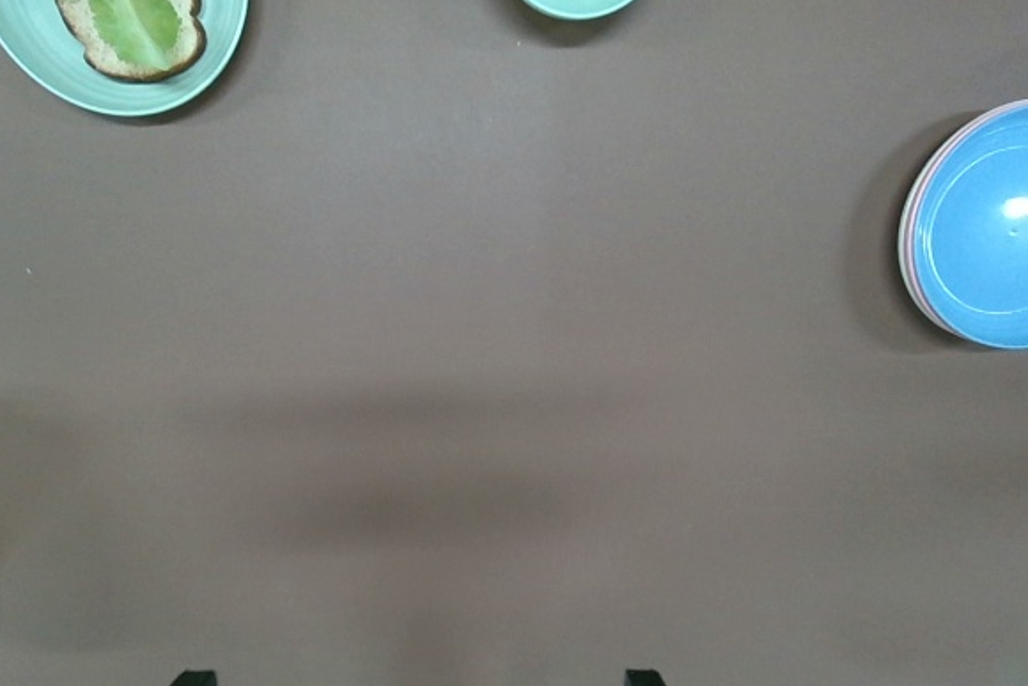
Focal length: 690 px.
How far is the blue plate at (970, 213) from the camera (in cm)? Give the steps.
Actual size ~ 17.8 cm
Edge pixels: (970, 124), (970, 339)
Size in pixels = 339 - 124 = 215 px
Distance from the camera = focal length * actual size / size in pixels = 690 * 17.8 / 215 = 57.1 cm
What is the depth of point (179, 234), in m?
0.572
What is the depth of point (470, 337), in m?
0.606
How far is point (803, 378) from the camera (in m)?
0.631
